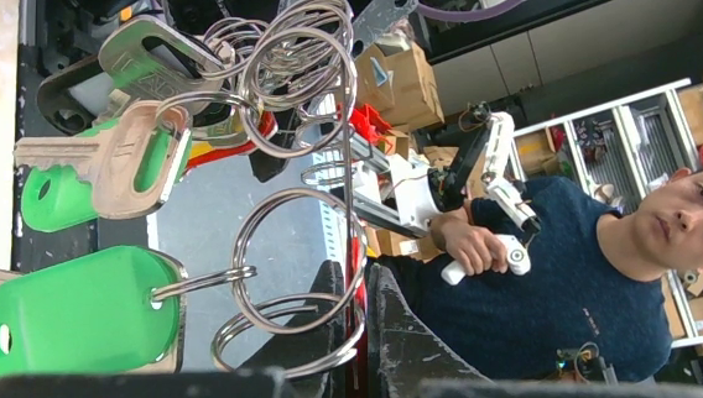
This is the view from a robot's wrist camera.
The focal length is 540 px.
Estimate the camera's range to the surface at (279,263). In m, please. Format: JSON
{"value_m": 0.658}
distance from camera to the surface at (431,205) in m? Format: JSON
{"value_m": 1.074}
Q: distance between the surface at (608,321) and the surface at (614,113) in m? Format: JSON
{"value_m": 2.833}
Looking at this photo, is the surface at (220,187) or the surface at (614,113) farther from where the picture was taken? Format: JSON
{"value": "surface at (614,113)"}
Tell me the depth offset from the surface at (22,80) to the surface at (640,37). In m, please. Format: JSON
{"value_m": 3.609}
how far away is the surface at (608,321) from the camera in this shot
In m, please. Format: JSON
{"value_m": 0.959}
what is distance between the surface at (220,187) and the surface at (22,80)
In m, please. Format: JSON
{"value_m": 0.230}
